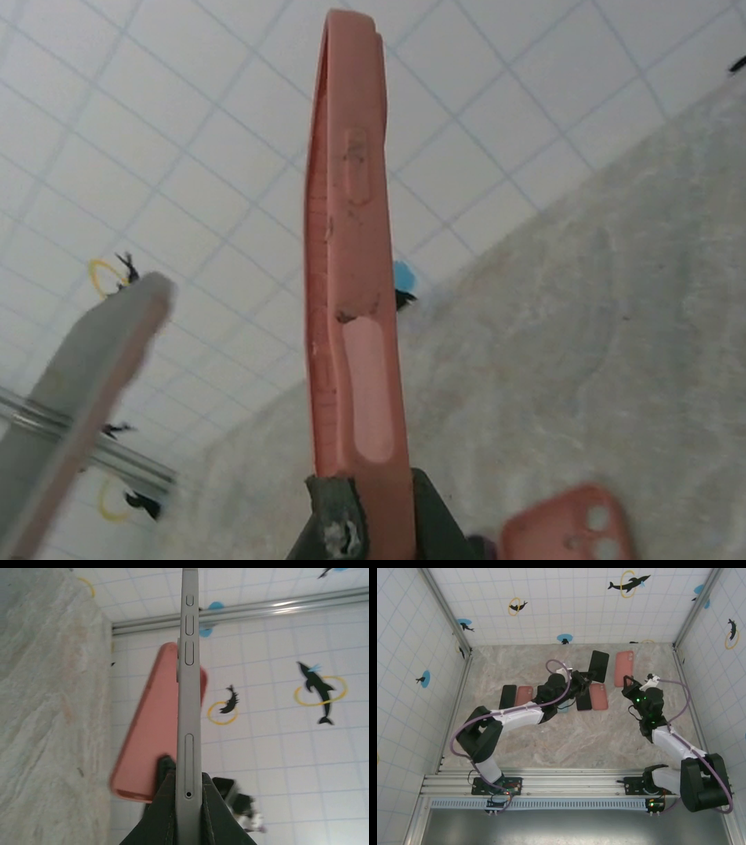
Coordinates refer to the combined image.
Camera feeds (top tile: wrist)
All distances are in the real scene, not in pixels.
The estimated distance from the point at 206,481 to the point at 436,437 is 18 inches.
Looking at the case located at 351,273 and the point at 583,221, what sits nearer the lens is the case located at 351,273.
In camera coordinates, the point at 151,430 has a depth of 33 inches.
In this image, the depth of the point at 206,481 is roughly 29 inches.
